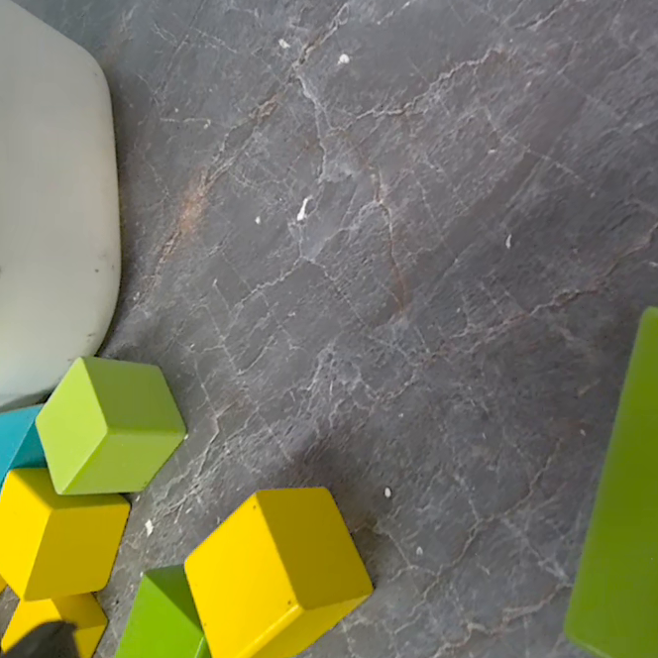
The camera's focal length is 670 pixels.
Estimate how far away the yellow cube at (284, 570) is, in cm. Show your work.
True size ≈ 4.1 cm
Opposite edges: (197, 611), (352, 539)
Apparent size = √((352 − 197)² + (611 − 539)²) = 171 px
Distance = focal length × true size / apparent size = 670 × 4.1 / 171 = 16.1 cm
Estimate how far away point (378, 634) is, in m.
0.17
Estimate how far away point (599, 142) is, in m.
0.16
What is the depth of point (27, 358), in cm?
22.2
